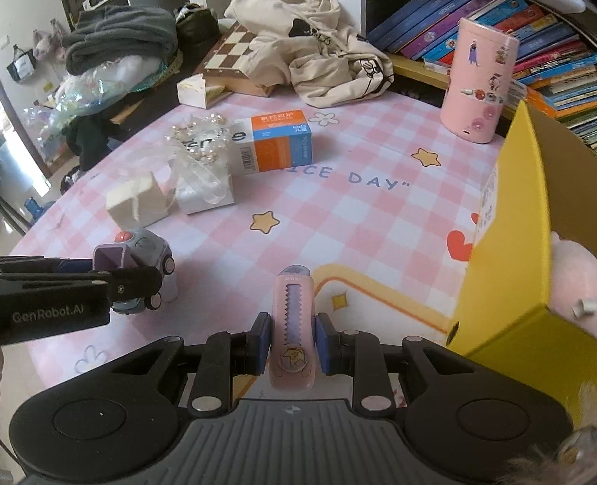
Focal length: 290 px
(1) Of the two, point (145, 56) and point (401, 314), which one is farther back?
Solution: point (145, 56)
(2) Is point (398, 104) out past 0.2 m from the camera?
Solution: yep
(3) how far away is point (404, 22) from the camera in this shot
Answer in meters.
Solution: ~0.381 m
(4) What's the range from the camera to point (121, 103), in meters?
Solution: ~0.424 m
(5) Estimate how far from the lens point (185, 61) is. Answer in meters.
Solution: ~0.453 m
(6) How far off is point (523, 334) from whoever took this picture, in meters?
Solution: ~0.084 m
